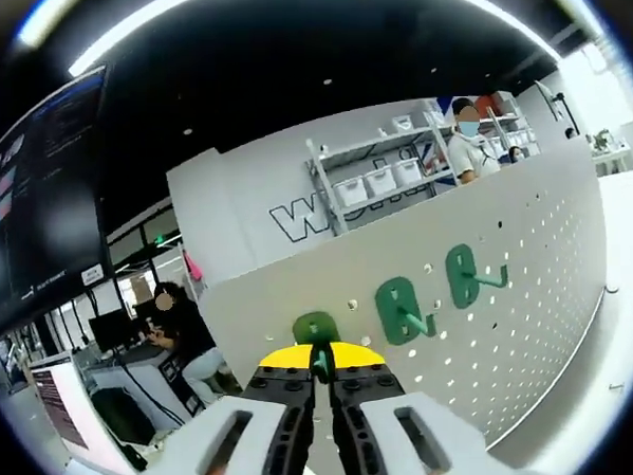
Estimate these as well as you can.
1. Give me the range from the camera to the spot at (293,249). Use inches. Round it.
102 inches
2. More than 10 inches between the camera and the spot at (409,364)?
No
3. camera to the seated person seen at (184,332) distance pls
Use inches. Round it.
57 inches
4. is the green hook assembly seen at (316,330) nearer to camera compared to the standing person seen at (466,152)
Yes
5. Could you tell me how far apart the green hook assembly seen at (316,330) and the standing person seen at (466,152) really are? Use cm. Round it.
166 centimeters
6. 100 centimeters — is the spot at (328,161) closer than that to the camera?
No
